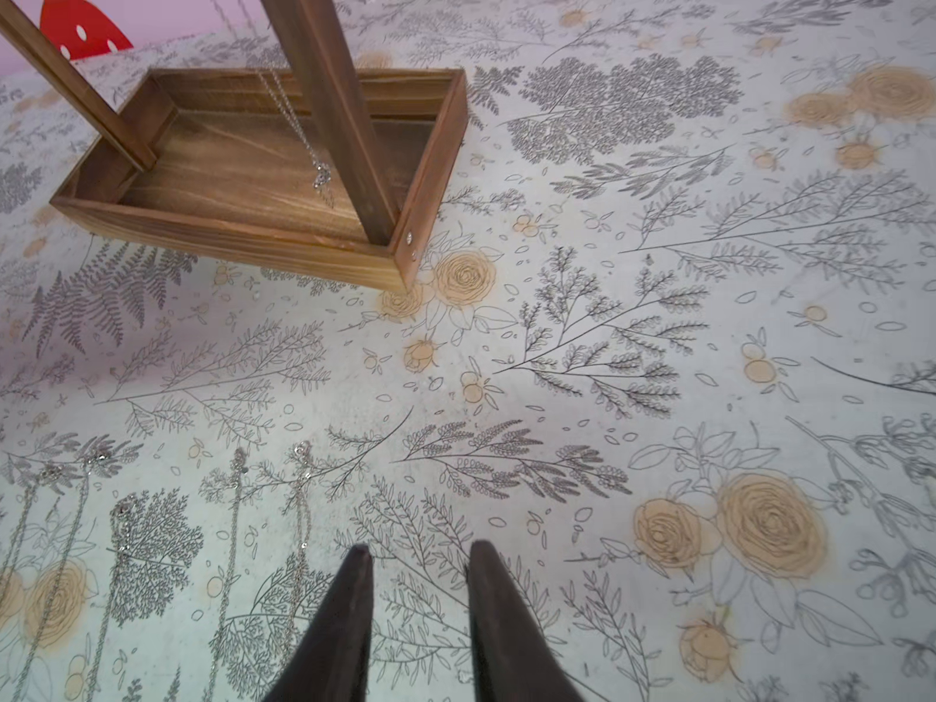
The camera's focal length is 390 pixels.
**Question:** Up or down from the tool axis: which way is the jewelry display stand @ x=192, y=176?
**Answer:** up

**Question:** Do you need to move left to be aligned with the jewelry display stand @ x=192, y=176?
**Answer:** yes

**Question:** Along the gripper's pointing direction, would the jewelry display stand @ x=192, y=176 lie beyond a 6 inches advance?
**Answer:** yes

